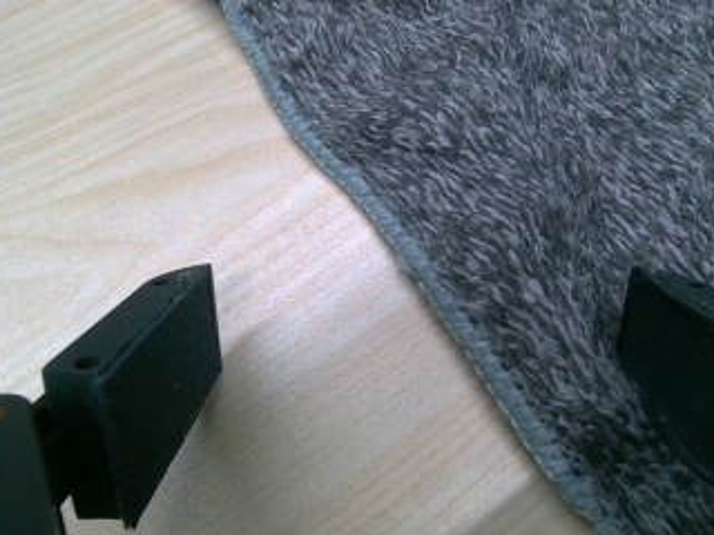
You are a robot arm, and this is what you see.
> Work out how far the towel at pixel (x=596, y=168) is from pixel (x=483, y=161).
1.0 inches.
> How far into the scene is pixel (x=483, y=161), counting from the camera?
4.2 inches.
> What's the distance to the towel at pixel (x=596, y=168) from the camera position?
4.2 inches.
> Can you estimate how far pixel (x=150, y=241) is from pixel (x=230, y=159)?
1.2 inches.
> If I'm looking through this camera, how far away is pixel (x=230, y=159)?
5.1 inches.
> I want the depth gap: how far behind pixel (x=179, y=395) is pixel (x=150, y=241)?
1.7 inches.
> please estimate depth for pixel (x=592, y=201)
4.0 inches.
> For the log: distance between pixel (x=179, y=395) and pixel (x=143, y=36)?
5.1 inches.
